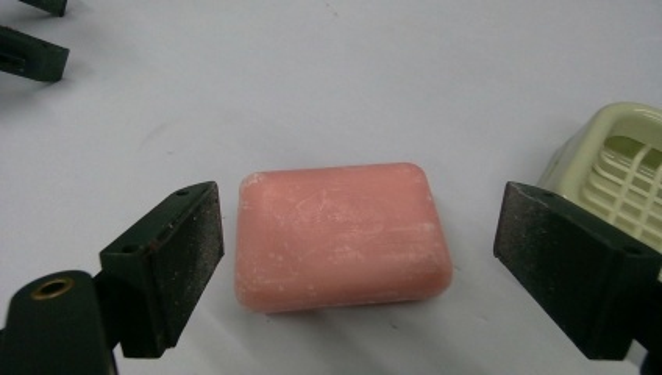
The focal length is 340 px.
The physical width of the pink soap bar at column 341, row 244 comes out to 51 millimeters.
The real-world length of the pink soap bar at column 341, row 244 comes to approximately 74 millimeters.
